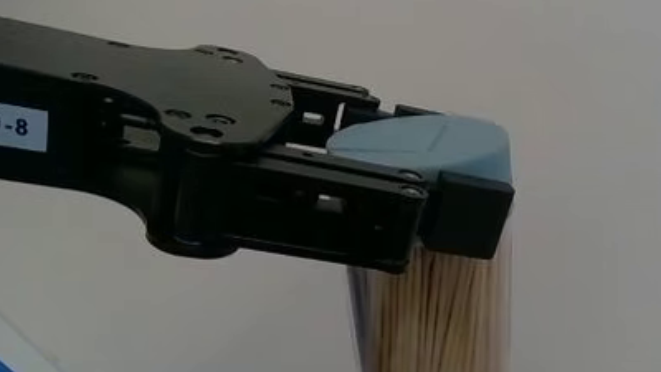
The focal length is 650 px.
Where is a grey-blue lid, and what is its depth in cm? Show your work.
Pixel: (430, 144)
Endpoints: (327, 144), (509, 148)
Span in pixels = √((509 - 327)² + (148 - 144)²) = 182 px
Physical span ≈ 4.6 cm
Distance = focal length × physical span / span in pixels = 650 × 4.6 / 182 = 16.4 cm
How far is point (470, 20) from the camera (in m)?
0.48
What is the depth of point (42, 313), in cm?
61.6
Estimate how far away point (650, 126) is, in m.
0.43
